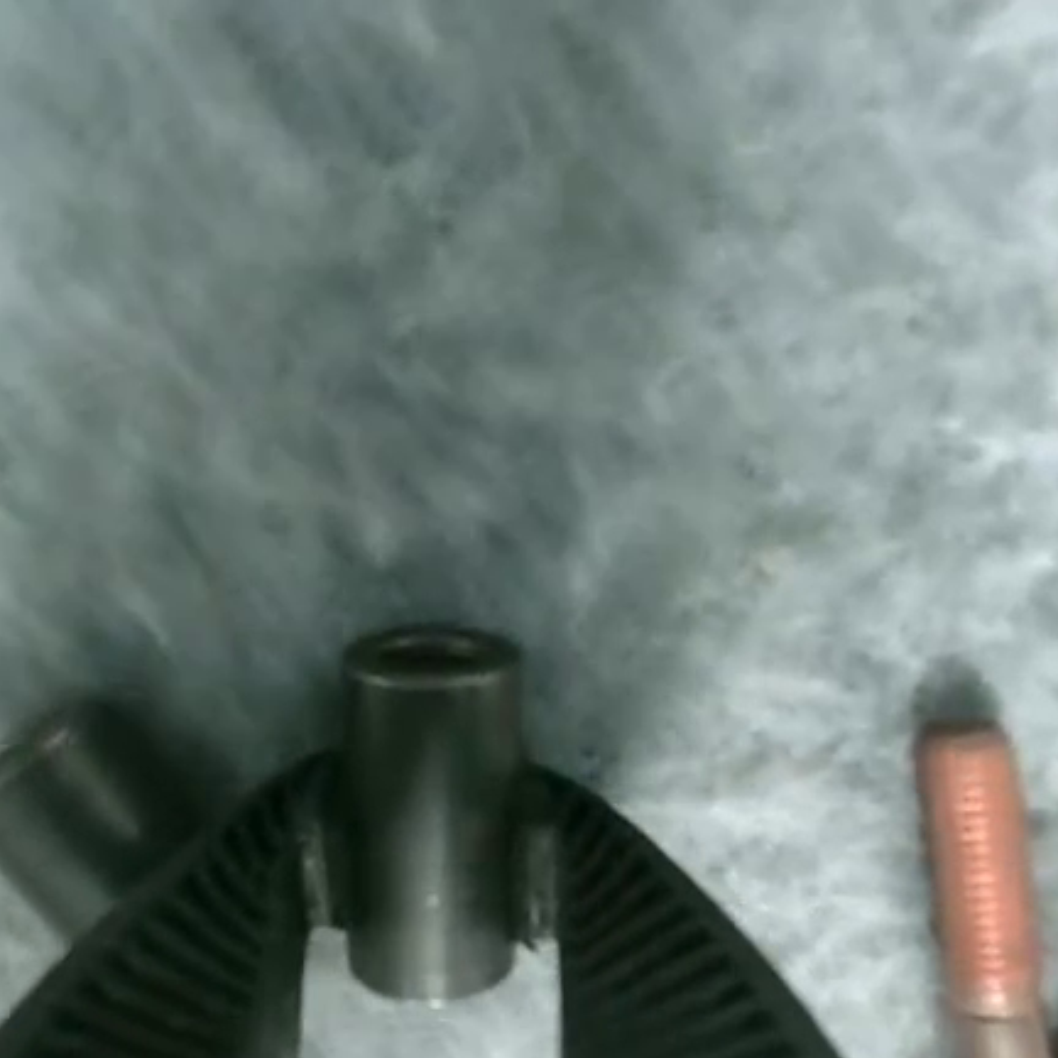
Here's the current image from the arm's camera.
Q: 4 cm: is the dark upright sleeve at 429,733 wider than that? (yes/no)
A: no
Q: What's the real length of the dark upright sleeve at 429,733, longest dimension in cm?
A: 4 cm
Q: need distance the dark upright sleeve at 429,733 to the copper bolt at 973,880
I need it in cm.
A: 6 cm
